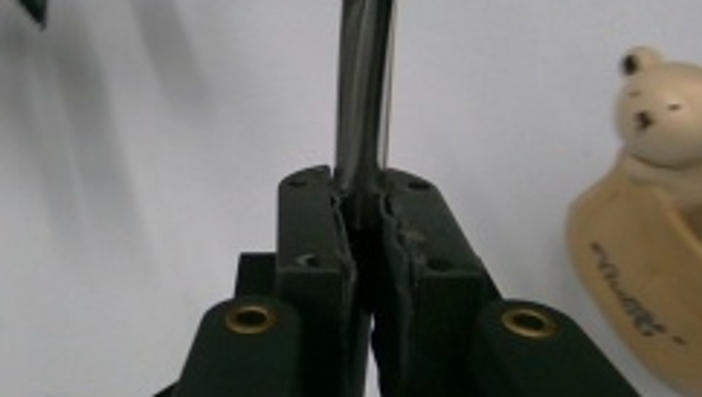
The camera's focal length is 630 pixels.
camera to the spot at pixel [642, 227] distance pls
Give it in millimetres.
The spot at pixel [642, 227] sits about 181 millimetres away.
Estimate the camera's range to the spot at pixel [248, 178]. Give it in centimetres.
Roughly 28.1 centimetres from the viewpoint.
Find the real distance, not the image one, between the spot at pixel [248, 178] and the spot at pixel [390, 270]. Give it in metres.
0.203 metres
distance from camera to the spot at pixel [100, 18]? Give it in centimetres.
Looks like 34.2 centimetres.
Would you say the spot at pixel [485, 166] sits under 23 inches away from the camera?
yes
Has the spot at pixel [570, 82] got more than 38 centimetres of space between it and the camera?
no
